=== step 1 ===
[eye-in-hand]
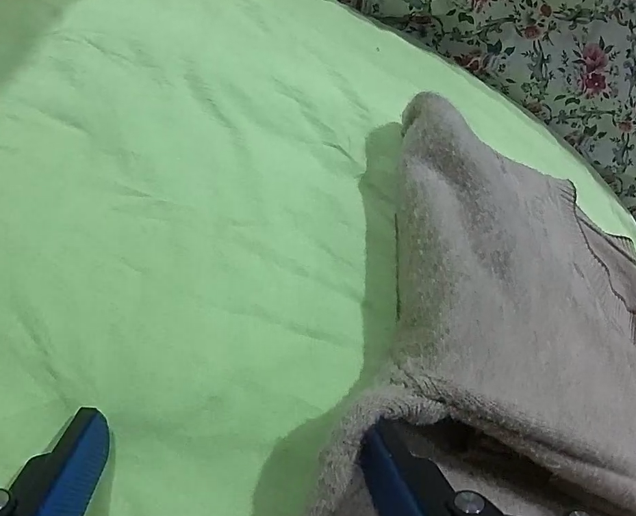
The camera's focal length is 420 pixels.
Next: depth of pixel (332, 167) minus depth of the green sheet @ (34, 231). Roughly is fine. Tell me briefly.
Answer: Pixel (332, 167) sits 9 cm further back.
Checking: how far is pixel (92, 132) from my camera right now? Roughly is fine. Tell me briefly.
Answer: It's 16 cm away.
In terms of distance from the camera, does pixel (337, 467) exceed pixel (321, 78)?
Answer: nope
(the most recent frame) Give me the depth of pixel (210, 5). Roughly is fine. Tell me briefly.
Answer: Roughly 24 cm.
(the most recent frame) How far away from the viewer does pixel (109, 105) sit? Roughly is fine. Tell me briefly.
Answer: Approximately 17 cm.
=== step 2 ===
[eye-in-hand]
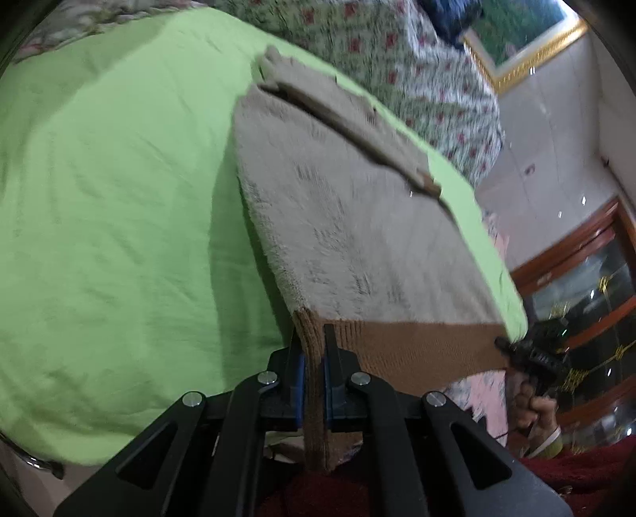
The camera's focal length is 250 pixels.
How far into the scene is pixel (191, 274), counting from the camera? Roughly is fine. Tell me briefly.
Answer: I'd say 13 cm.
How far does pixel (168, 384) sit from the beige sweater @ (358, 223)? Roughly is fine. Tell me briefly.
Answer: Somewhere around 22 cm.
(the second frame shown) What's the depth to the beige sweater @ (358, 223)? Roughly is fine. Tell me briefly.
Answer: Its depth is about 25 cm.
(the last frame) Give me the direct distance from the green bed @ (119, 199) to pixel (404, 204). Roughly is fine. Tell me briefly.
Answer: My estimate is 36 cm.
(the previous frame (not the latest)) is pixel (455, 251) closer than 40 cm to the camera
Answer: yep
